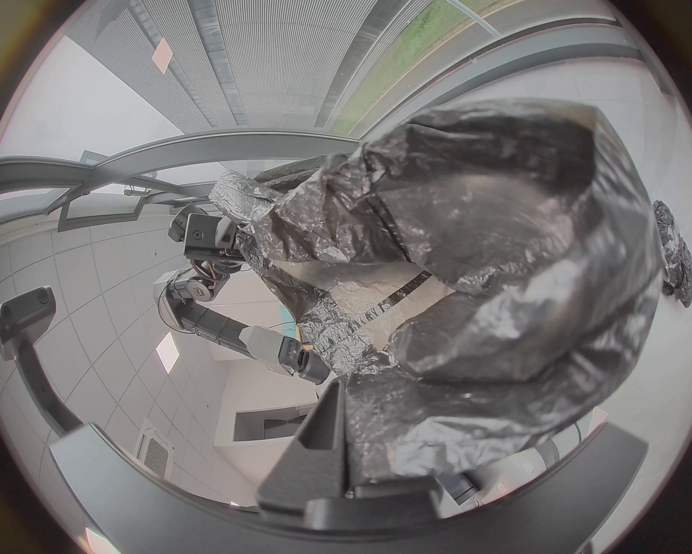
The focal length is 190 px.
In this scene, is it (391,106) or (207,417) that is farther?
(207,417)

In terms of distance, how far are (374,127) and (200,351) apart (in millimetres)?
5291

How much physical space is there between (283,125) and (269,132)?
0.102 m

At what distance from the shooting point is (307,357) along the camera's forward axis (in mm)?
458

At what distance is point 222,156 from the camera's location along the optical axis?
86.3cm

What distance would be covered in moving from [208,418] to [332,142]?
5658 mm

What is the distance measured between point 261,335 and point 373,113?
1.067 m

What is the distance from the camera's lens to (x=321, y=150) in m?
1.032

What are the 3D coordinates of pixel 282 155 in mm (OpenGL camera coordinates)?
(-378, 732, -977)

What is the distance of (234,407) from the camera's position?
4.013m

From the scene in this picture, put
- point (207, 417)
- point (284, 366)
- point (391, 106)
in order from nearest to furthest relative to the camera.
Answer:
point (284, 366), point (391, 106), point (207, 417)

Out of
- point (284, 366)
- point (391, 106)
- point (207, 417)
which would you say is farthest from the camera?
point (207, 417)

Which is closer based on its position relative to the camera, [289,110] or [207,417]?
[289,110]

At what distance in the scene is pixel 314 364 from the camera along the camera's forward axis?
445 mm

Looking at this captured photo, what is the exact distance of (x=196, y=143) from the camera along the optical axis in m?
0.773

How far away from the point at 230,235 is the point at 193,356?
16.087ft

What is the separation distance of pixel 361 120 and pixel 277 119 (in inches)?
17.73

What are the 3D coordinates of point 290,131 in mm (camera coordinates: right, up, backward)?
(-325, 876, -926)

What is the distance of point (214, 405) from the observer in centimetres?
364.4

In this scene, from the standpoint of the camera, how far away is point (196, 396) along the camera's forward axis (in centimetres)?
300.3

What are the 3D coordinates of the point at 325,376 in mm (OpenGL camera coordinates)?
(-51, -255, -450)

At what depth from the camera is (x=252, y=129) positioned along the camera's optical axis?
854mm
